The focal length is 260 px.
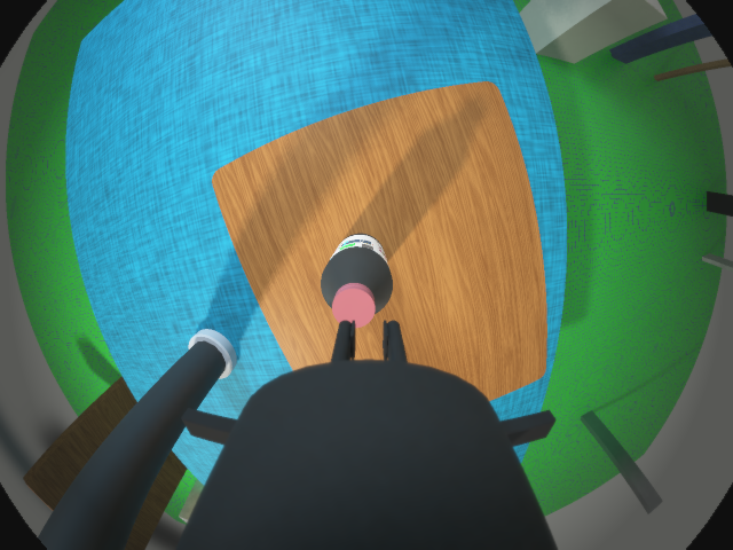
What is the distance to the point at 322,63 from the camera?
0.269 m

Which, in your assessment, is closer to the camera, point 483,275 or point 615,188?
point 483,275

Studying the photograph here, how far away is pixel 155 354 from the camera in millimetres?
400

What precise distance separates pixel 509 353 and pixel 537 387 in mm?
141

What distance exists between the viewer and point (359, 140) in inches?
11.79

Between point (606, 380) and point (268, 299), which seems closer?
point (268, 299)

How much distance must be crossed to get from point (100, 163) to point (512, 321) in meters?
0.819

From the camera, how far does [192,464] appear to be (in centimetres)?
51.8

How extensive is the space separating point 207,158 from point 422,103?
306 millimetres

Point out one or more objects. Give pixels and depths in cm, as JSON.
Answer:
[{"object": "bottle", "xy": [361, 273], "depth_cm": 20.2}]

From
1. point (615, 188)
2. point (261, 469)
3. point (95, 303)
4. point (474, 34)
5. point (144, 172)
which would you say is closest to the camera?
point (261, 469)

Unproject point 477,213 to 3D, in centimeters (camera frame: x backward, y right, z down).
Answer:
(-32.4, 14.8, -8.2)

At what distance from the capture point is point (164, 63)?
247 mm

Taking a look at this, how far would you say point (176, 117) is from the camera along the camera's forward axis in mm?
281

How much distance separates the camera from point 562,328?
3.692 ft

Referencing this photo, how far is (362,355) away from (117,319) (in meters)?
0.537

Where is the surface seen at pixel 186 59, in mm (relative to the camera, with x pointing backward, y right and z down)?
(-250, -296, -354)

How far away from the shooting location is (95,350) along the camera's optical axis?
4.064 ft
